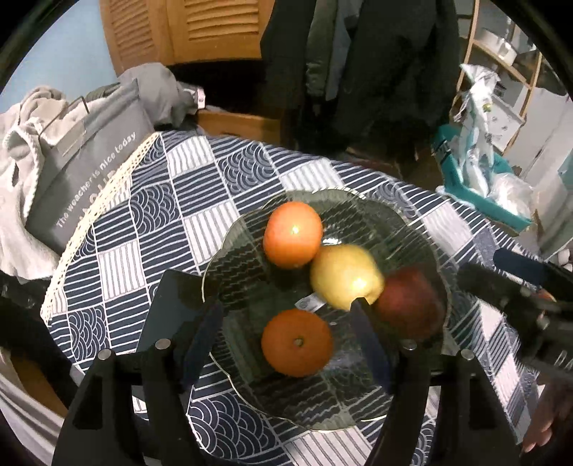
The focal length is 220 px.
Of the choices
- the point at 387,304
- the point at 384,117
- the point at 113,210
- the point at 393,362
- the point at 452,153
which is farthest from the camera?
the point at 384,117

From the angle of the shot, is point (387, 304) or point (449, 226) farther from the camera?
point (449, 226)

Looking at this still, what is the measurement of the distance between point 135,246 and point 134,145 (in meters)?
0.220

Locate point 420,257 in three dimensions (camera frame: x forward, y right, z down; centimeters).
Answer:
(21.1, 15.1, 1.8)

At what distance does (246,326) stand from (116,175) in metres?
0.331

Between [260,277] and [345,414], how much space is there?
7.05 inches

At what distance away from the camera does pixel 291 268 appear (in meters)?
0.213

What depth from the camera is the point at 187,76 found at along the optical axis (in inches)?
23.36

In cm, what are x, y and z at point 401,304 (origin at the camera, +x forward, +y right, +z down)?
(16.6, 10.0, 5.4)

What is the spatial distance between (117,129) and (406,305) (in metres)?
0.499

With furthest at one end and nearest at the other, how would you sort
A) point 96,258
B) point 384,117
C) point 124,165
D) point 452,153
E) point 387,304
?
1. point 384,117
2. point 452,153
3. point 124,165
4. point 96,258
5. point 387,304

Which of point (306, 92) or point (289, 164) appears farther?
point (306, 92)

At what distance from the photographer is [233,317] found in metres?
0.216

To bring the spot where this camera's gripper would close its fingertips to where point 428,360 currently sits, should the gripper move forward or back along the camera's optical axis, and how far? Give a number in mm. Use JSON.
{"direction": "back", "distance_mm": 72}

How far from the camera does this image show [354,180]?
293 mm

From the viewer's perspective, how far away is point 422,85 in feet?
1.129

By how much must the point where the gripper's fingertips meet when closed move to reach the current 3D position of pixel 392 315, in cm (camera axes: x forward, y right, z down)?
(3.6, 9.3, 2.9)

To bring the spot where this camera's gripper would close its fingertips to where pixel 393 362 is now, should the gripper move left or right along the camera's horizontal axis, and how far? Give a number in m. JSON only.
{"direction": "right", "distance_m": 0.039}

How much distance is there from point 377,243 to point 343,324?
10.8 centimetres

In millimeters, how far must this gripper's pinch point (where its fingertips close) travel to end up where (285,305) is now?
104

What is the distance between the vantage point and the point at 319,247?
22.1 cm

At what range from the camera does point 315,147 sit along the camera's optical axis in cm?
72.2

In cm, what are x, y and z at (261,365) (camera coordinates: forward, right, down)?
(19.1, -2.3, 12.1)

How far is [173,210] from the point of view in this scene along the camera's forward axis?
10.94 inches

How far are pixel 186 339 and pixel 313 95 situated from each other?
0.526m

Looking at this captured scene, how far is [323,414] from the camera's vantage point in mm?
167
